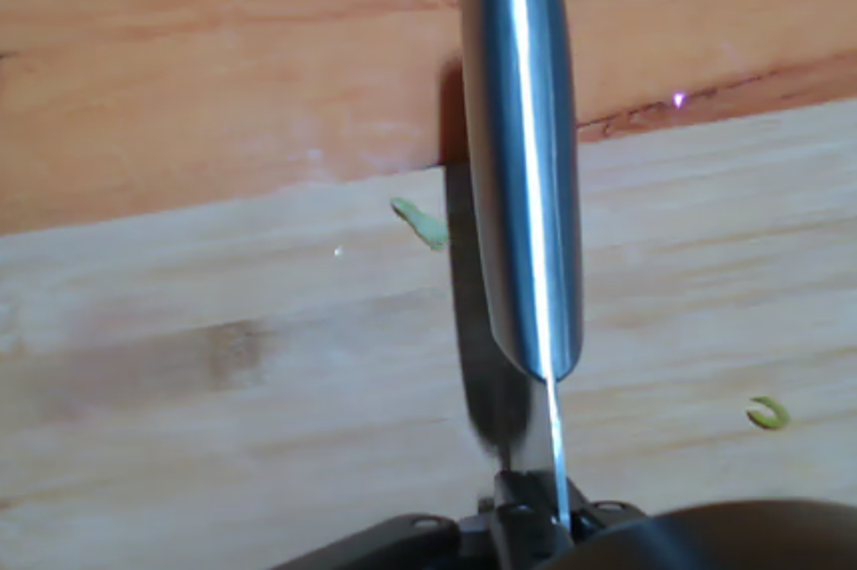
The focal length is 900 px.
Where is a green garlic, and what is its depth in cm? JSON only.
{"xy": [419, 226], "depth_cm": 21.5}
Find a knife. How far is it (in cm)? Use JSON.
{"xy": [521, 164], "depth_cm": 17.0}
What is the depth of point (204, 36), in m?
0.246
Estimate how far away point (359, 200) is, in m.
0.217
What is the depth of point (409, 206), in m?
0.217
